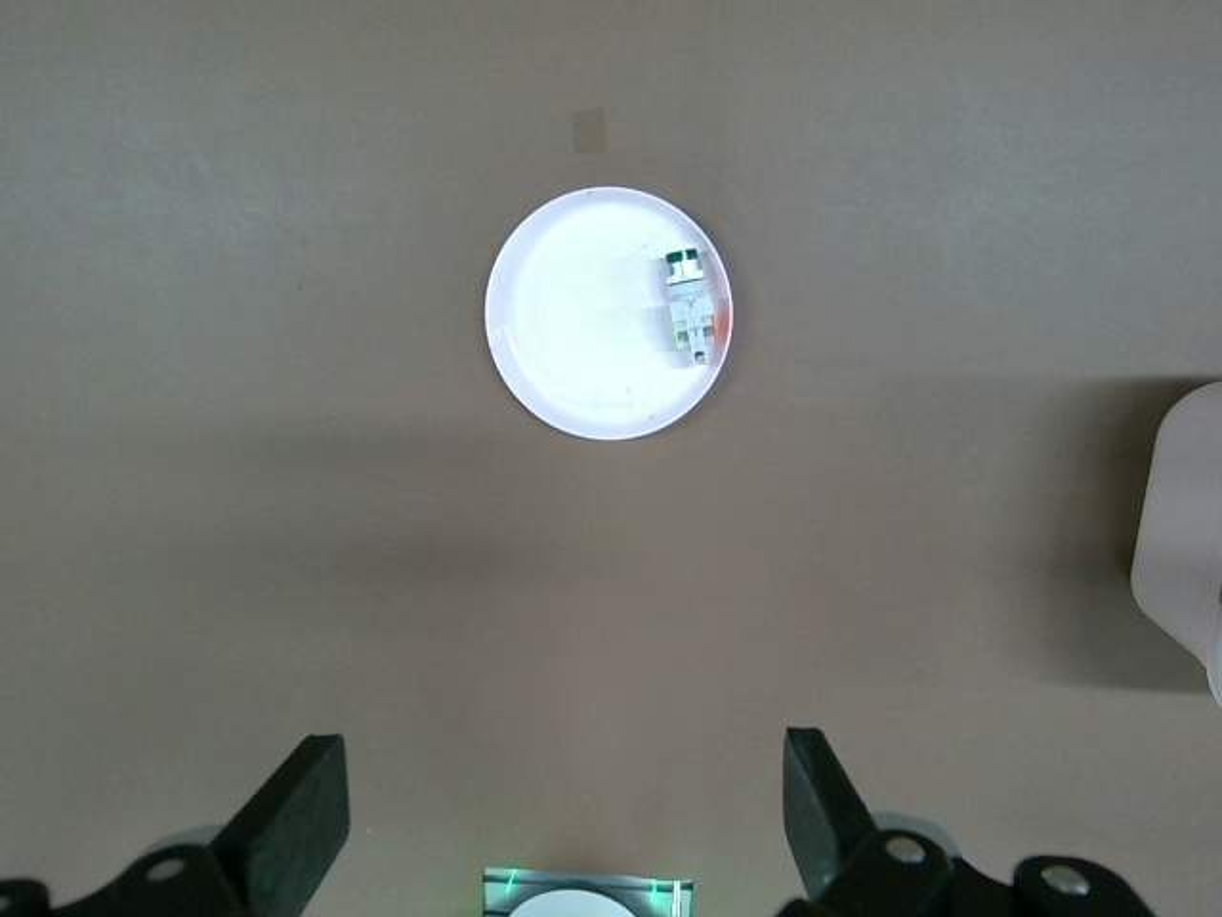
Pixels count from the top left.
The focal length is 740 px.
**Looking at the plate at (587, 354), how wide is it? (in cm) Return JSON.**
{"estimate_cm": 18.7}

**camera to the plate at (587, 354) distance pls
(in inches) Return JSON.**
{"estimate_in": 22.7}

